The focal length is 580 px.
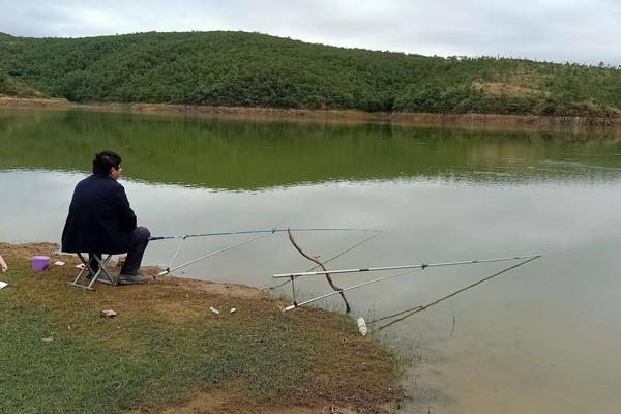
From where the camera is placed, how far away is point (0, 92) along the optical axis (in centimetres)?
6150

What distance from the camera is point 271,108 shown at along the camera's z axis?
66.6 m

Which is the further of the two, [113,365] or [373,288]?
[373,288]

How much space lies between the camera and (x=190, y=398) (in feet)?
13.3

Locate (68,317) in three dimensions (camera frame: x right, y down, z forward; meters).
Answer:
(-2.17, 0.99, 5.18)

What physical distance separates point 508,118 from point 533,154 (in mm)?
31612

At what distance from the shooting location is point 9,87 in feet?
207

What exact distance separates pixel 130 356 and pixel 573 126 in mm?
56750

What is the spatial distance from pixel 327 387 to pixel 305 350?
1.89ft

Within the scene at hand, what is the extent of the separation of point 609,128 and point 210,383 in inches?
2241

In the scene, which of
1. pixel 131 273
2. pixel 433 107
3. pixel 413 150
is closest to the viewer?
pixel 131 273

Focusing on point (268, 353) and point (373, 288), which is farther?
point (373, 288)

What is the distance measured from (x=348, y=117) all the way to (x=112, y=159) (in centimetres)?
6130

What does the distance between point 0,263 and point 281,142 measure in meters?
22.8

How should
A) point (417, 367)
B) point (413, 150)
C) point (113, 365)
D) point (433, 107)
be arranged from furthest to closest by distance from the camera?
point (433, 107) > point (413, 150) > point (417, 367) > point (113, 365)

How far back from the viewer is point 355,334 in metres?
5.61

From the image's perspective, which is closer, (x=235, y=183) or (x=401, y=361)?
(x=401, y=361)

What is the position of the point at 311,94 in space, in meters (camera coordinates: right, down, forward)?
(0.06, -13.14, 67.69)

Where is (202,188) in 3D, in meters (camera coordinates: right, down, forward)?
(-2.73, -0.46, 14.62)

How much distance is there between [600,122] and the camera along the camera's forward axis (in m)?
55.2

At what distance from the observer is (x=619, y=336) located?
6246 millimetres

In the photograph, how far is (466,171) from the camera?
20.0 m

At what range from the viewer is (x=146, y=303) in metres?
5.70
